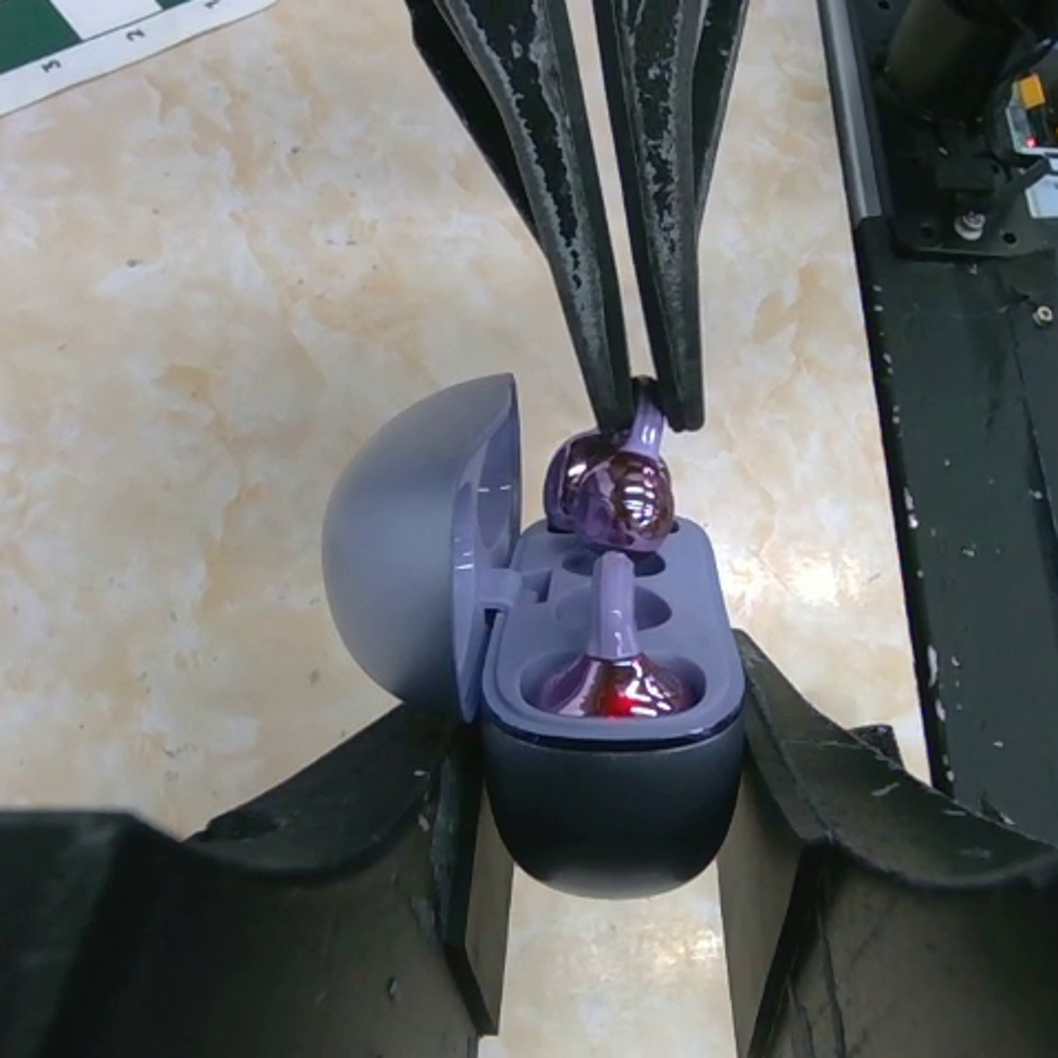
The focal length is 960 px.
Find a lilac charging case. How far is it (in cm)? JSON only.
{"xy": [457, 594], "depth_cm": 9.0}
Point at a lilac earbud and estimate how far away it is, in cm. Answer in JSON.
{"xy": [613, 684], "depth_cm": 9.2}
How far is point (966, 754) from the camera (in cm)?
35.2
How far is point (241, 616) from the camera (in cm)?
33.0
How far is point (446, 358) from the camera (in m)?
0.379
